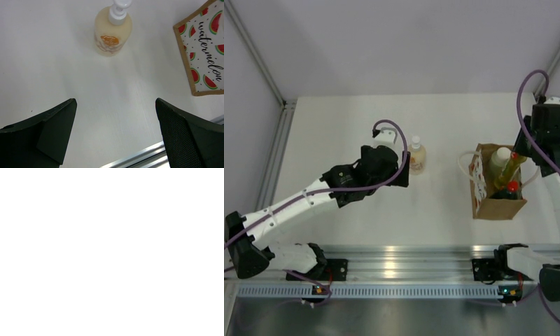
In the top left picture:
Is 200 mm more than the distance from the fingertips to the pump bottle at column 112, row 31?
yes
